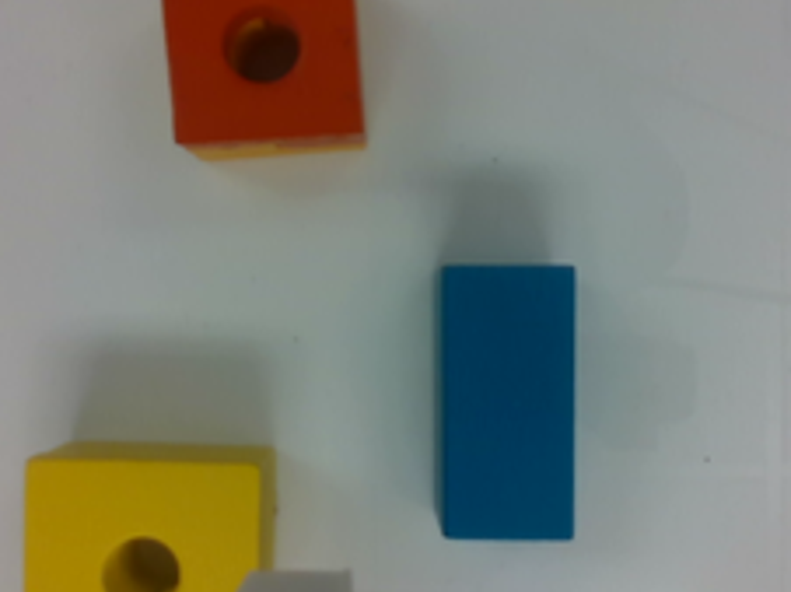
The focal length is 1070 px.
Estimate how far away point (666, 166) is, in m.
0.26
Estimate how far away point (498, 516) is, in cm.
23.1
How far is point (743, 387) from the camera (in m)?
0.26
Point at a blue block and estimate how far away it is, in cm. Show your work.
Location: (505, 404)
Edges: (505, 267), (505, 537)
Size in pixels = 537 - 267 = 270 px
True size ~ 5.8 cm
Distance from the camera = focal length * true size / size in pixels = 1070 * 5.8 / 270 = 23.0 cm
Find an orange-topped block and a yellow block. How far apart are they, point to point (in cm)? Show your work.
Orange-topped block: pixel (260, 19), depth ~ 23.5 cm
Yellow block: pixel (145, 534), depth ~ 23.0 cm
Gap across the image ~ 11.4 cm
Depth gap = 23.5 - 23.0 = 0.5 cm
Straight-line distance = sqrt(gap across the image**2 + depth gap**2) = sqrt(11.4**2 + 0.5**2) = 11.4 cm
